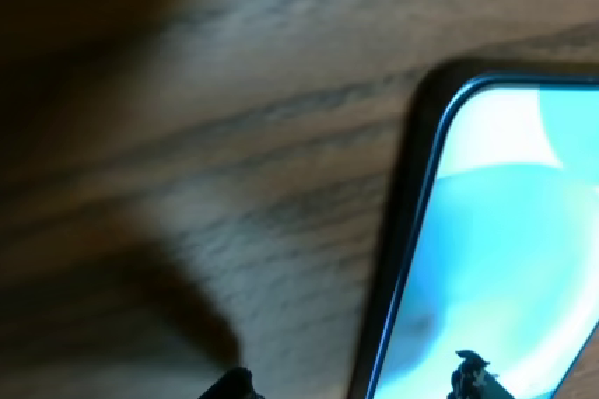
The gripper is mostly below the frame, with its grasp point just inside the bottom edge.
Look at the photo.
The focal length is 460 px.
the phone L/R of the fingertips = right
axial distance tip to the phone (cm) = 1.5
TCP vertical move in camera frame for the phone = up
